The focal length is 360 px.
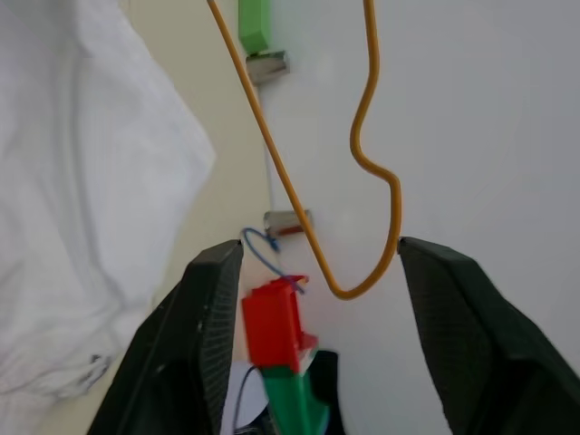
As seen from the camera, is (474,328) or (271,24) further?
(271,24)

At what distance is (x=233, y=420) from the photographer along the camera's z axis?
0.40 m

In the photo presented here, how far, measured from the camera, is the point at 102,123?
278 mm

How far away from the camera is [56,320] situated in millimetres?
215

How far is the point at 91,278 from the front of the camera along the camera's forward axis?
0.806 feet

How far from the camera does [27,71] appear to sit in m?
0.22

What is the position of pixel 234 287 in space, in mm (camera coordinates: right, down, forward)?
(-13, 18, 88)

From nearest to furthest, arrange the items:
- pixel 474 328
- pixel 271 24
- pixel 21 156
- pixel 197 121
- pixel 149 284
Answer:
pixel 474 328 → pixel 21 156 → pixel 149 284 → pixel 197 121 → pixel 271 24

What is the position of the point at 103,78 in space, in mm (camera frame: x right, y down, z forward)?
(-146, -110, 282)

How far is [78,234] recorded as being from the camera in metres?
0.24

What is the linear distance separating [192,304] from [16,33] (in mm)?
239

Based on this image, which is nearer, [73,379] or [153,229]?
[73,379]

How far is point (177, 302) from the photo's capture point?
0.07m

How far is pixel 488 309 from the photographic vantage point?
0.212ft

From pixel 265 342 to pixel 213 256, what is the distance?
477mm

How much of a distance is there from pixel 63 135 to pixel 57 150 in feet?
0.04

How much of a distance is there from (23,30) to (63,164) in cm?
8.3

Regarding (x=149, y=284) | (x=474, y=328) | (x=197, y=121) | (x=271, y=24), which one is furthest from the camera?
(x=271, y=24)

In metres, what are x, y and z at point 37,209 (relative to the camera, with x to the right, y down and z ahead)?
(-0.150, -0.004, 0.212)

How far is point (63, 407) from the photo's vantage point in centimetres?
21.8

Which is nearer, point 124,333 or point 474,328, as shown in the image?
point 474,328

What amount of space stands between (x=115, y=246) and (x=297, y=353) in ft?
1.12

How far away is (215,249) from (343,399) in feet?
2.25
